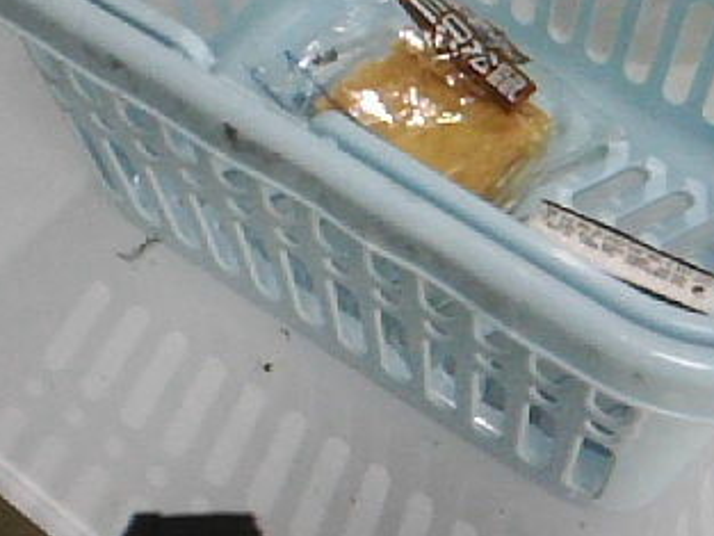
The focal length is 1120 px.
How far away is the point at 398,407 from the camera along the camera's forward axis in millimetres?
426

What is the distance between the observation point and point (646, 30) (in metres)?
0.45

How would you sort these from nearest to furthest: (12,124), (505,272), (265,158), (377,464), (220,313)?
(505,272), (265,158), (377,464), (220,313), (12,124)

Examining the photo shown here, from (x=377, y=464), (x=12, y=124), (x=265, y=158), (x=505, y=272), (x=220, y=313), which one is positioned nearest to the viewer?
(x=505, y=272)

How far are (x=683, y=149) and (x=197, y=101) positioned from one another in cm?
26.8

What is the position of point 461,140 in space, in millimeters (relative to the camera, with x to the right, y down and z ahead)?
(40, -48, 424)

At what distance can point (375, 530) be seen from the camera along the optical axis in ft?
1.32

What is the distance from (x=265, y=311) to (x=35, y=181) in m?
0.12

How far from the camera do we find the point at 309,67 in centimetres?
50.4

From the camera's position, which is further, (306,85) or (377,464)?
(306,85)

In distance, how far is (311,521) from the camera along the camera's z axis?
15.94 inches

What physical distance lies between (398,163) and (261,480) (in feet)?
0.63

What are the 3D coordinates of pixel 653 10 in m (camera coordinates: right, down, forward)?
(0.117, -0.102, 0.437)

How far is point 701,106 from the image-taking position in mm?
449

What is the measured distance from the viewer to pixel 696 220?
45.7cm

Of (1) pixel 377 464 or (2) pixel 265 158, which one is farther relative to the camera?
(1) pixel 377 464

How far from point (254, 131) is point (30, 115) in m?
0.27

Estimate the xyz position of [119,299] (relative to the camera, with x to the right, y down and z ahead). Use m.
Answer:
(-0.092, 0.013, 0.454)

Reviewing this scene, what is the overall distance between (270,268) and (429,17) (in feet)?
0.38

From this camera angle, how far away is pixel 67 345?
444 millimetres

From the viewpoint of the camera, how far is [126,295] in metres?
0.46

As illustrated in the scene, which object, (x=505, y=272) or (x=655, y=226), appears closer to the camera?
(x=505, y=272)

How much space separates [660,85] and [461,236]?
0.807ft
